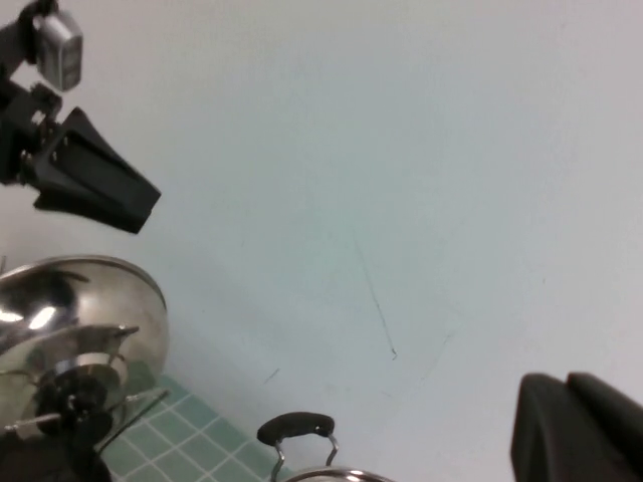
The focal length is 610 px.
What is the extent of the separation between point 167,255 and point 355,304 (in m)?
0.267

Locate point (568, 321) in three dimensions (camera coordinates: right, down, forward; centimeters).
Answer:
(22.1, 6.0, 54.7)

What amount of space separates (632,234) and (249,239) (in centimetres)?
39.4

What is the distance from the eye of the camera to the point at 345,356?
67.1cm

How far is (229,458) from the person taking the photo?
665 millimetres

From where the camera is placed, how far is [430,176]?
0.589 meters

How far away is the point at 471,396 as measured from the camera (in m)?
0.606

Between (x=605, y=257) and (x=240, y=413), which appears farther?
(x=240, y=413)

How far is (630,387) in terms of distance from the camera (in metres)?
0.532

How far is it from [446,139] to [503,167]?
6.0 centimetres

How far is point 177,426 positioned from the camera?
0.675 m

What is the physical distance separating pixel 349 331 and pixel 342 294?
42 millimetres

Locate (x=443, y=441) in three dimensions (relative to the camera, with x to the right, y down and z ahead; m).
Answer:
(0.127, 0.192, 0.630)

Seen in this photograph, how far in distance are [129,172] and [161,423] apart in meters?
0.389

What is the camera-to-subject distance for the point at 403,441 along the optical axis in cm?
65.3

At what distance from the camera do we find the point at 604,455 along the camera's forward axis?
86 mm

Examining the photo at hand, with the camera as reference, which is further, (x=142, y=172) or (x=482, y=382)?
(x=142, y=172)

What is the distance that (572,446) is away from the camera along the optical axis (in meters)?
0.088

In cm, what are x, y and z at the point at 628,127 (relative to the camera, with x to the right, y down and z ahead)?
(25.0, -10.3, 49.9)

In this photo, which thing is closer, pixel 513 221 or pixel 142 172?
pixel 513 221

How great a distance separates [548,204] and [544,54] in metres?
0.127
